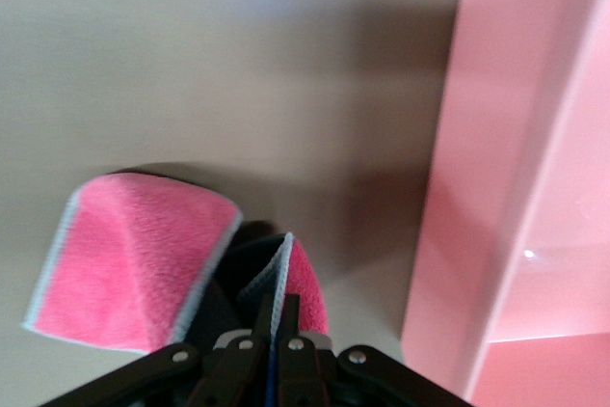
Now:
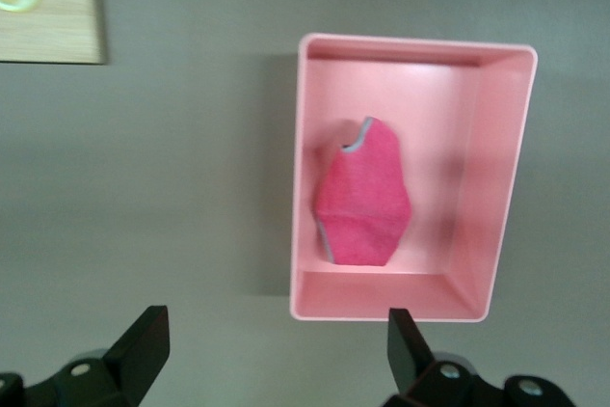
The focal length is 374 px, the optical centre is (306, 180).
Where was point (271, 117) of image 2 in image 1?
[367, 105]
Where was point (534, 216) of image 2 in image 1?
out of view
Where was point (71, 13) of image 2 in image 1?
out of view
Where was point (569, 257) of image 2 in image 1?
out of view
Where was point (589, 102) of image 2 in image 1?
out of view
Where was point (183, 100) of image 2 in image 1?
[166, 83]
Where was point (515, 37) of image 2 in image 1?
out of view
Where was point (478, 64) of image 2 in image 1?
out of view
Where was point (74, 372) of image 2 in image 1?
on the gripper
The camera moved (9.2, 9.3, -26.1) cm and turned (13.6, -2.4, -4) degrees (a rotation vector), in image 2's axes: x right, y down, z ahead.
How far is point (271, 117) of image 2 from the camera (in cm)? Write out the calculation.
Match in image 1: (367, 105)
Lens distortion: small
With the camera's turn undone = (367, 105) rotated by (-13.6, 2.4, 4) degrees = (384, 199)
Parallax in x = 384 - 271 = 113 px
Pixels from centre = 384 - 306 = 78 px
Depth = (focal length * move right - pixels from centre * move ahead) / parallax = (374 * 9.2 - 78 * (-26.1)) / 113 = (3440.8 - (-2035.8)) / 113 = 5476.6 / 113 = 48.5 cm
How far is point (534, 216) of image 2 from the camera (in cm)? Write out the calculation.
Match in image 1: out of view, so can't triangulate
Depth ~ 52.7 cm
